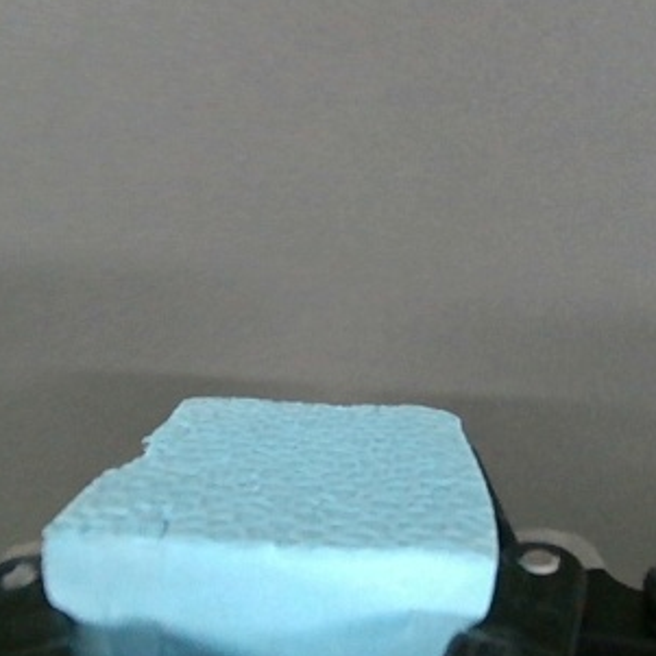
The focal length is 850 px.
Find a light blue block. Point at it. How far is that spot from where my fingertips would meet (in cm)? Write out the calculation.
Where the fingertips would meet: at (317, 527), depth ≈ 16.4 cm
Light blue block: at (312, 545), depth ≈ 10.1 cm
Ahead = object depth − fingertip depth = 10.1 − 16.4 = -6.3 cm
Right of the fingertips ≈ 0.3 cm
Down from the fingertips ≈ -2.2 cm
Straight-line distance = √(ahead² + right² + down²) = √((-6.3)² + 0.3² + (-2.2)²) = 6.7 cm
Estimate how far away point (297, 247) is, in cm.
22.1
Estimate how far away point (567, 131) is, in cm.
21.6
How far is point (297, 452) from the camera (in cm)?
12.8
